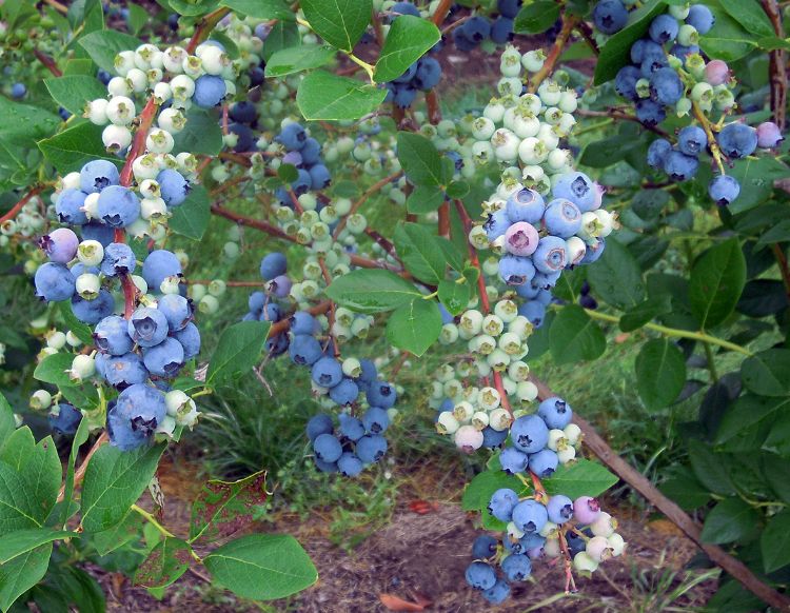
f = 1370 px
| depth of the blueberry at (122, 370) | 17.8 inches |
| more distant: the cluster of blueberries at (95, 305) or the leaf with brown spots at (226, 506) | The leaf with brown spots |
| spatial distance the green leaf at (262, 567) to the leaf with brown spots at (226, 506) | 1.7 inches |
